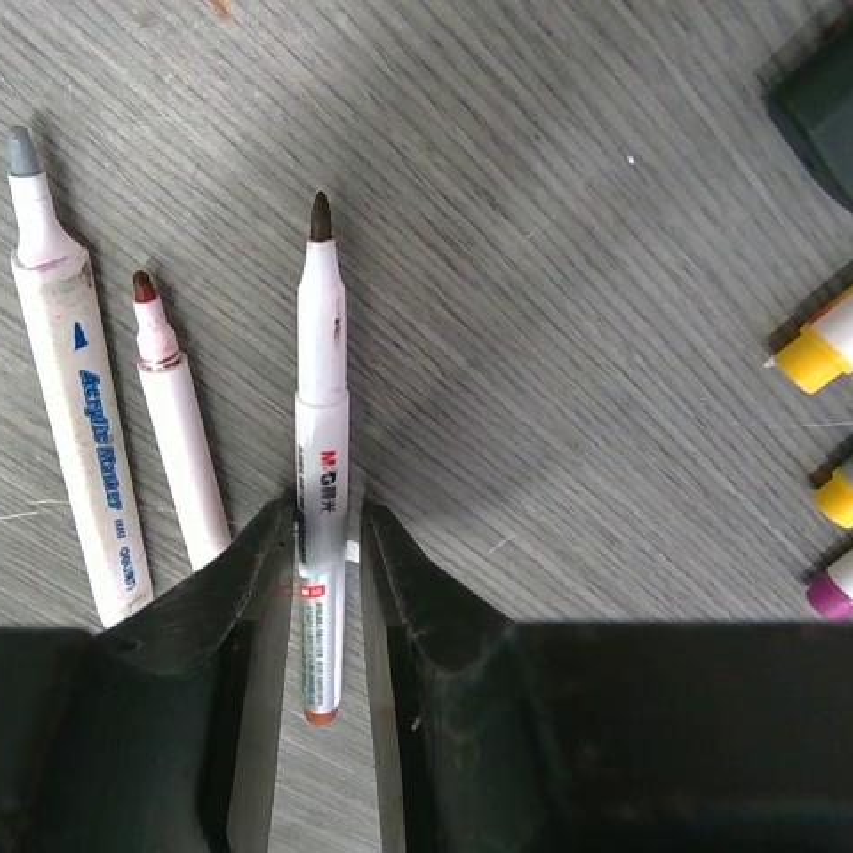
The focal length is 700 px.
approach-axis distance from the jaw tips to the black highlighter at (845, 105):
0.9 centimeters
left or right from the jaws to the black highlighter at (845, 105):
right
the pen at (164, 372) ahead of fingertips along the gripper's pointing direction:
0.5 centimeters
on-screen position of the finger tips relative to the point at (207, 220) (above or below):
below
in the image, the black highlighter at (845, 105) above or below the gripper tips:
above
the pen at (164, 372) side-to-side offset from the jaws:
left: 2.8 centimeters
